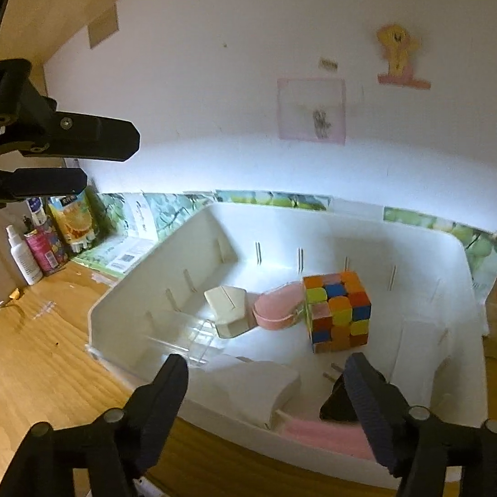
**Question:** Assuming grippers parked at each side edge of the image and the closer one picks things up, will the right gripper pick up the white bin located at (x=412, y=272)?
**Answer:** yes

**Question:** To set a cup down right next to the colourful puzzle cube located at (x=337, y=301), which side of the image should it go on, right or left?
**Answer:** right

